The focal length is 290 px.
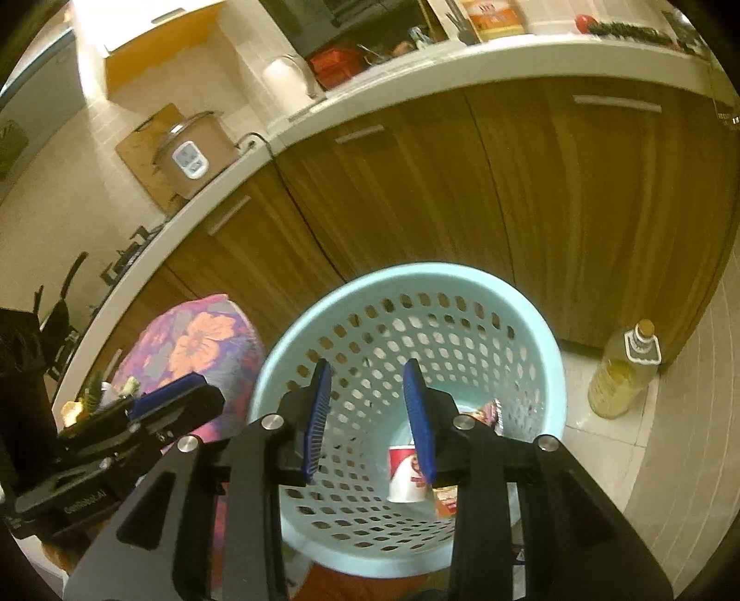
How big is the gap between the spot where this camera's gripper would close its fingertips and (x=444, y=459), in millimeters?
63

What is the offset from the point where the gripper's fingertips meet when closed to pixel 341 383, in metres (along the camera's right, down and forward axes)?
(-0.036, 0.065, 0.210)

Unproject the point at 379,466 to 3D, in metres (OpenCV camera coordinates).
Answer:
(0.014, 0.231, 0.350)

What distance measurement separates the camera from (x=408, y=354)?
35.3 cm

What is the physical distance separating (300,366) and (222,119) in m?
1.281

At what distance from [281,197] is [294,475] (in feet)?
2.518

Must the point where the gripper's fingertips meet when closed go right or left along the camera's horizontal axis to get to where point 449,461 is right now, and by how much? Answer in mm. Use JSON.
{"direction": "right", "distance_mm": 22}

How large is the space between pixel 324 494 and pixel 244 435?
0.737 ft

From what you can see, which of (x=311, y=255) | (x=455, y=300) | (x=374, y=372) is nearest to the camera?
(x=455, y=300)

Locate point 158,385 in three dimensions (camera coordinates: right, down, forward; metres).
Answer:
(-0.263, 0.107, 0.273)

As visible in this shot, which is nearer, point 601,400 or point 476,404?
point 476,404

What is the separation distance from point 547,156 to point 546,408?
406 mm

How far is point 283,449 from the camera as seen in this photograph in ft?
0.226

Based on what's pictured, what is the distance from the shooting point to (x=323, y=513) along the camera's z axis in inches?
7.70

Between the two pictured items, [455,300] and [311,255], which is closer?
[455,300]

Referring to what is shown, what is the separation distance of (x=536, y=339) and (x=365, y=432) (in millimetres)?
263

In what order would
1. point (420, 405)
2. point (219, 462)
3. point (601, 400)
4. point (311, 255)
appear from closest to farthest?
point (219, 462) → point (420, 405) → point (601, 400) → point (311, 255)

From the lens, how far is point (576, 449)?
53.2cm

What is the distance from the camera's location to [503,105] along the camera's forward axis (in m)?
0.324

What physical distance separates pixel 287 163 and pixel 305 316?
0.583 m

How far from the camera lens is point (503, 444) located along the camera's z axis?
7.1 centimetres

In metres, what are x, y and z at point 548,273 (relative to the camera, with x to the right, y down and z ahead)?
(0.394, -0.060, 0.536)

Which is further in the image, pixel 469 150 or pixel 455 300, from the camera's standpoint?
pixel 469 150

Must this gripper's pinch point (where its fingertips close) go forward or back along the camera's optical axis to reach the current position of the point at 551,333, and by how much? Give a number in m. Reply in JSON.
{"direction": "forward", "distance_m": 0.038}

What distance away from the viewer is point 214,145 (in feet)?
2.344

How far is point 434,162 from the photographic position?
0.501 metres

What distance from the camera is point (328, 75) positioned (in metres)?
0.926
